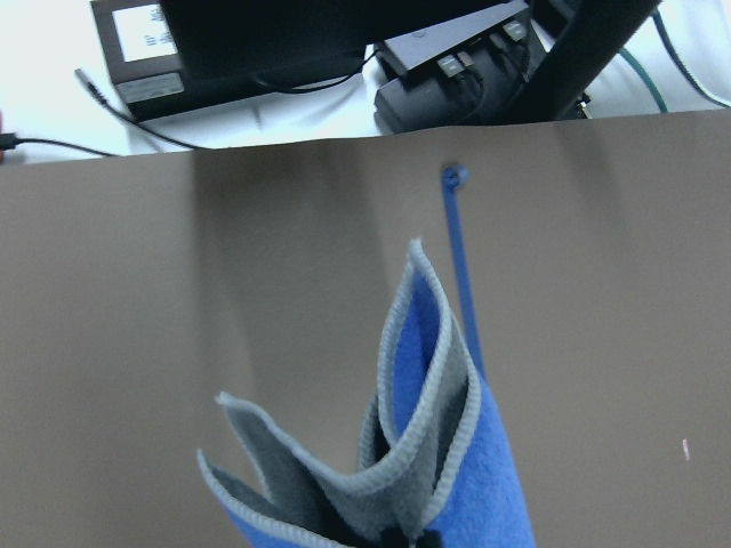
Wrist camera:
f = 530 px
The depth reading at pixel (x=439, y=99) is 48.5 cm.
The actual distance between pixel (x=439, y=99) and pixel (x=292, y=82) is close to 14.0 cm.
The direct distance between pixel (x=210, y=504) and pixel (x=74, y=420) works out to 10.5 cm.
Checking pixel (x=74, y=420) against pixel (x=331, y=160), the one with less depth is pixel (x=74, y=420).
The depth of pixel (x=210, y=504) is 34.6 cm.
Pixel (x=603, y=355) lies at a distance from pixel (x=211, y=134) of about 38.6 cm.
